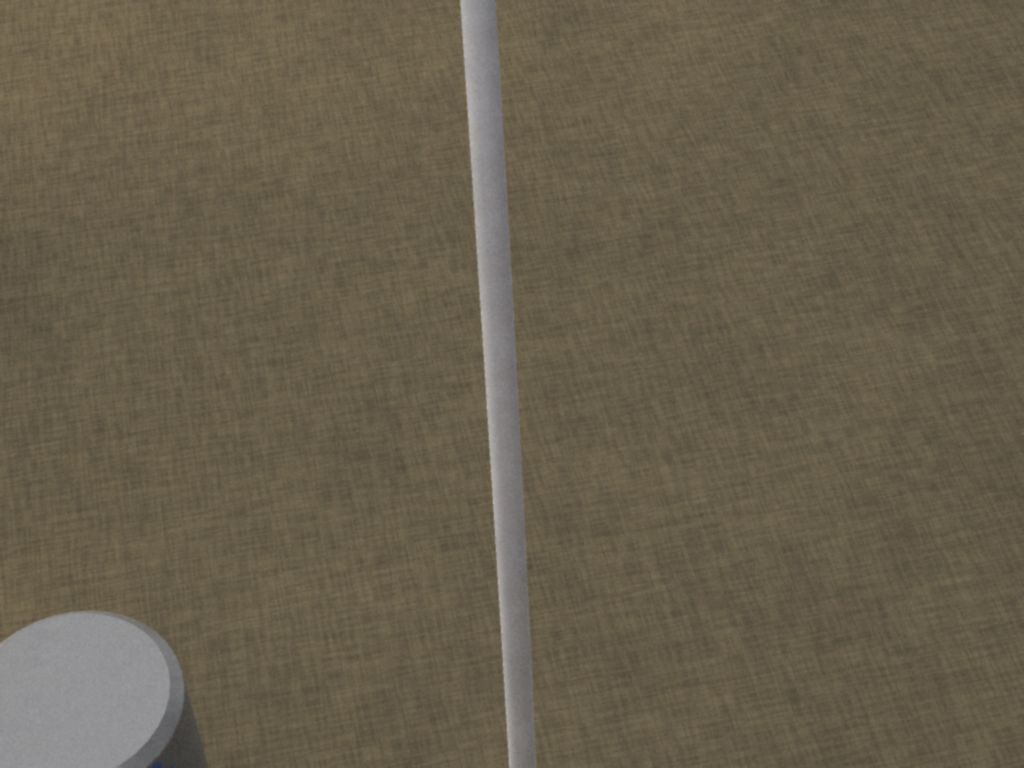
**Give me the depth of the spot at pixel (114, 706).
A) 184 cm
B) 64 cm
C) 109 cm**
B)

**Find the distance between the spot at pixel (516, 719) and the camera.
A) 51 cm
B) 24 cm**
A)

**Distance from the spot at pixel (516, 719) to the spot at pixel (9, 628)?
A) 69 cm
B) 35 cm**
B)

